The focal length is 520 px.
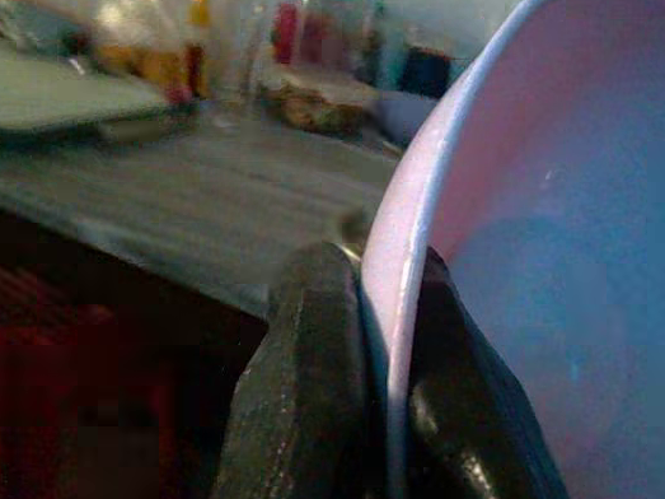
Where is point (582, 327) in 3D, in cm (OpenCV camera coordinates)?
(6.9, 2.2, 14.4)

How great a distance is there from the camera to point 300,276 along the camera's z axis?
76 mm

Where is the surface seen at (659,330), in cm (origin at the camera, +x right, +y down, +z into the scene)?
(9.3, 2.3, 14.9)

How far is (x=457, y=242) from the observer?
0.13 metres

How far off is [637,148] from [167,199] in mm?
332

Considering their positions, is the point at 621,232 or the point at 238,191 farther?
the point at 238,191

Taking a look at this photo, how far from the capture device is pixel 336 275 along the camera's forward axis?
3.00 inches

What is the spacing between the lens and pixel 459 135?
0.221 ft

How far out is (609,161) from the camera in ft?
0.45

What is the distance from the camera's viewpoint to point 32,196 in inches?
13.95

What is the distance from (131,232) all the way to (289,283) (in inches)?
11.58

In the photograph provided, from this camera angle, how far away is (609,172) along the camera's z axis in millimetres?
137

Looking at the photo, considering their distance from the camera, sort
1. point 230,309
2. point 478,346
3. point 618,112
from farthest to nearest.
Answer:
point 230,309, point 618,112, point 478,346

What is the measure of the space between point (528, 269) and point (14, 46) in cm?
82.5

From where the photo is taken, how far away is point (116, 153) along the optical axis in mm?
465

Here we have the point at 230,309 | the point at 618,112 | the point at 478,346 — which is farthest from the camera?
the point at 230,309

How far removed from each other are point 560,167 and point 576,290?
3.5 cm

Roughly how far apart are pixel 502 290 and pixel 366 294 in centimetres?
7.1

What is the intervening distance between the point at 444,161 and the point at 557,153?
0.08m

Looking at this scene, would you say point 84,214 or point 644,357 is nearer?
point 644,357

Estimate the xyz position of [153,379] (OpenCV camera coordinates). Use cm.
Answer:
(-27.3, 19.7, 77.7)

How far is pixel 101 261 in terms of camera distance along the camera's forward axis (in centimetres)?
35.6
